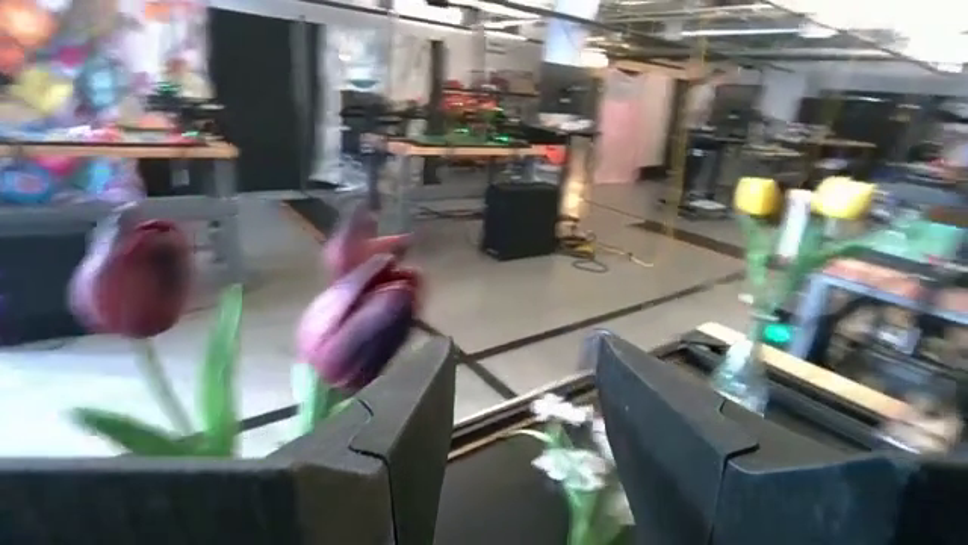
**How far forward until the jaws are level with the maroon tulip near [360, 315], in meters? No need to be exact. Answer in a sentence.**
Looking down the gripper's axis, the fingertips are behind the maroon tulip near [360, 315] by 0.13 meters.

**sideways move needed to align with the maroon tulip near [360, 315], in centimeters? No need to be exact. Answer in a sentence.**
Compared with the fingertips, the maroon tulip near [360, 315] sits off to the side by 7 centimeters left.

